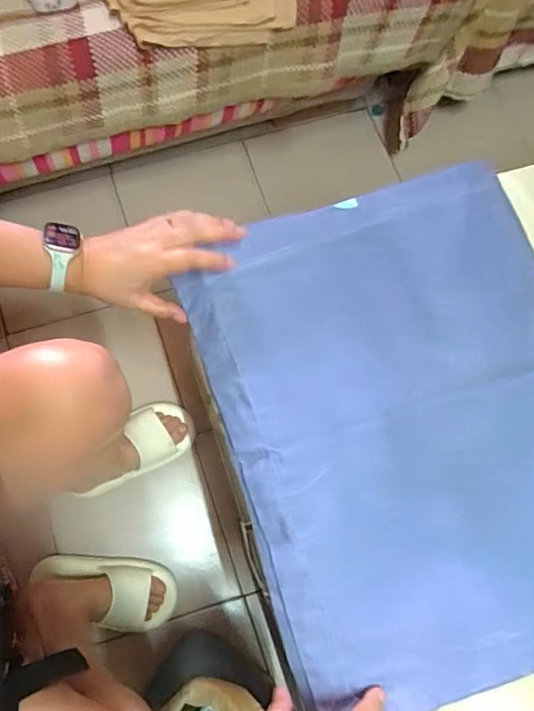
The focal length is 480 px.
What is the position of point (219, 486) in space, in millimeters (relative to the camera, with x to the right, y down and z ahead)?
(-111, 257, 907)

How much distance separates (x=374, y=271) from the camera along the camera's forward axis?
0.56 metres

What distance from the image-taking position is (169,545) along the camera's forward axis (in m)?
0.85

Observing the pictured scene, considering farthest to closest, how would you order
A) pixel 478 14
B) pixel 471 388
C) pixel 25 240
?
pixel 478 14 → pixel 471 388 → pixel 25 240

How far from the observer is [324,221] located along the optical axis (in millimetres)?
561

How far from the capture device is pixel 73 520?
80.8 cm

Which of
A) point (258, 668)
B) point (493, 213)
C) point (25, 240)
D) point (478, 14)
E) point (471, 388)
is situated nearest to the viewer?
point (25, 240)

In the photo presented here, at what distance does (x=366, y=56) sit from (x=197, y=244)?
60.1 centimetres

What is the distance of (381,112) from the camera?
1.20m

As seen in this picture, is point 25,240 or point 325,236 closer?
point 25,240

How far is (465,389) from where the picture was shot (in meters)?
0.53

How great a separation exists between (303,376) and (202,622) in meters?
0.56

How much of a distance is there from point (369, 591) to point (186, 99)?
2.437ft

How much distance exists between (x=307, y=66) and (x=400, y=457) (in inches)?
25.59

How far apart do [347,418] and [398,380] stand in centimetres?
6.7

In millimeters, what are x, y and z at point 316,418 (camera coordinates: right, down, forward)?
(36, 66, 494)

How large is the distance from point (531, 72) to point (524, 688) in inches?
49.40

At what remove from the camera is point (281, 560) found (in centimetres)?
45.9

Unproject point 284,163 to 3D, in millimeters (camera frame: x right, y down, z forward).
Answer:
(10, -443, 1181)

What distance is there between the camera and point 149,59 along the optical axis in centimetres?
70.1

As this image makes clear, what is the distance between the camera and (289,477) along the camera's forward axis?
1.550 ft

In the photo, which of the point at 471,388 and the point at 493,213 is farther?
the point at 493,213

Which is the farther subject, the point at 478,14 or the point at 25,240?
the point at 478,14
